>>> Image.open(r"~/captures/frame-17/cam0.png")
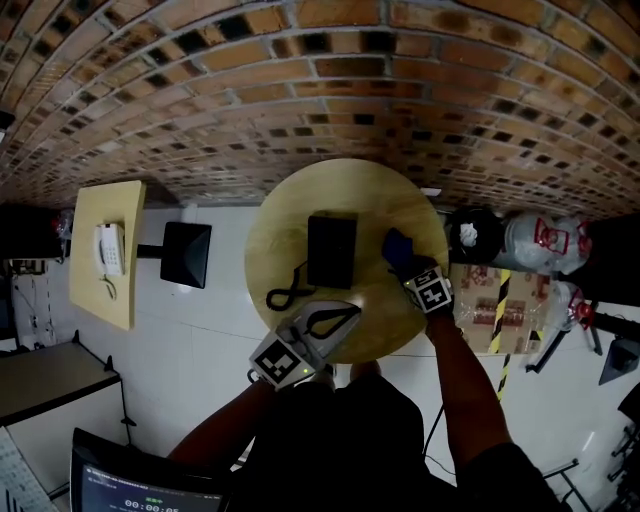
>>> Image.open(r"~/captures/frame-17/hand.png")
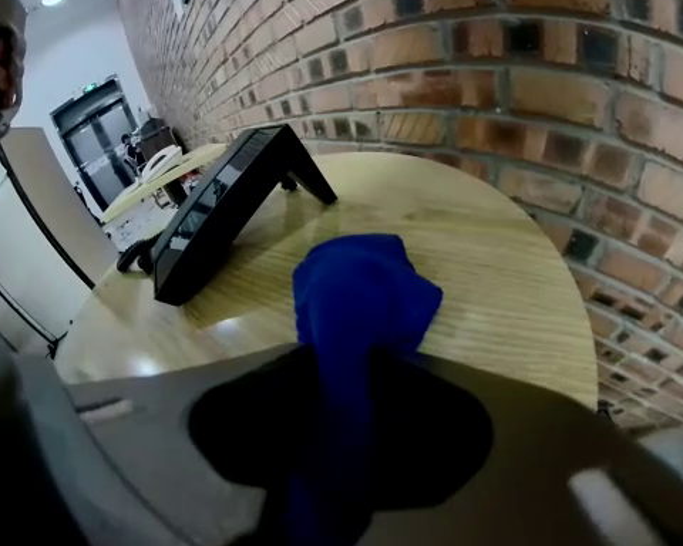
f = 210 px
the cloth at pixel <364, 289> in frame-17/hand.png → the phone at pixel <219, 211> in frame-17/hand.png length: 13.6 centimetres
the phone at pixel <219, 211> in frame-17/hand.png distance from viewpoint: 15.9 centimetres
